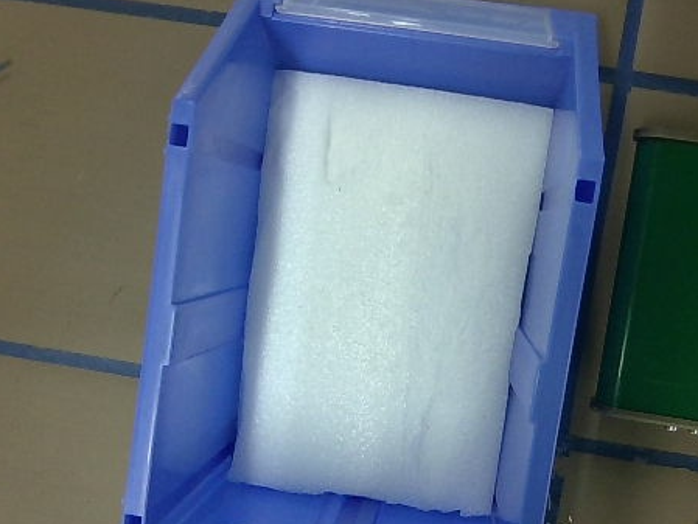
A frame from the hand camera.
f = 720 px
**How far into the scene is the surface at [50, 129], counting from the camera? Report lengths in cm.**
50.7

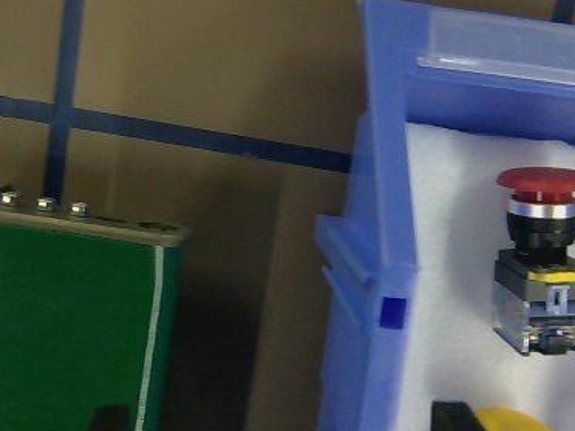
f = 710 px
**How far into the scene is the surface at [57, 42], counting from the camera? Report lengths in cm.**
33.1

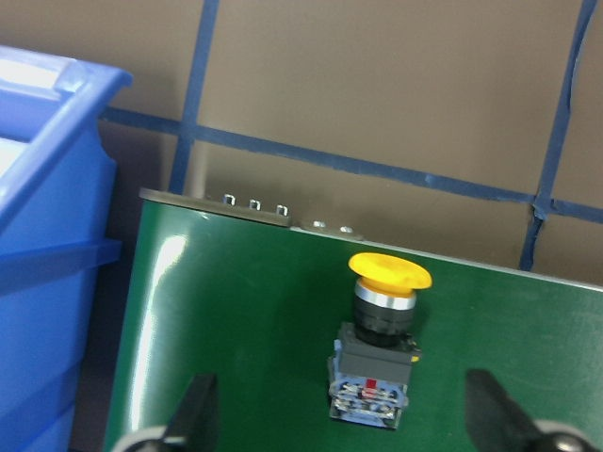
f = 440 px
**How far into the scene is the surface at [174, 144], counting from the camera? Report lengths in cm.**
29.7

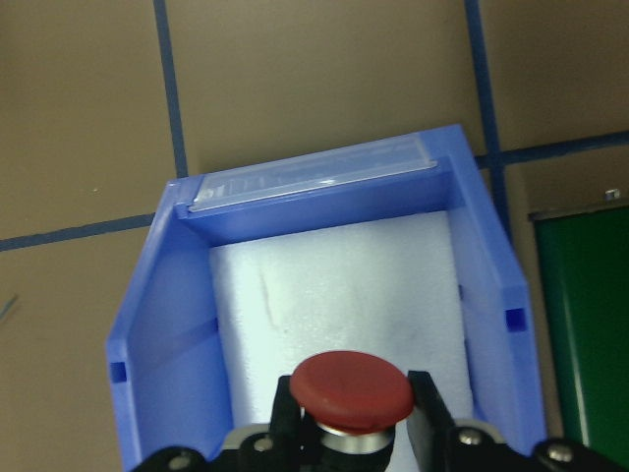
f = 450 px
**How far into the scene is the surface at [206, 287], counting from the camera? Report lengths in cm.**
33.2

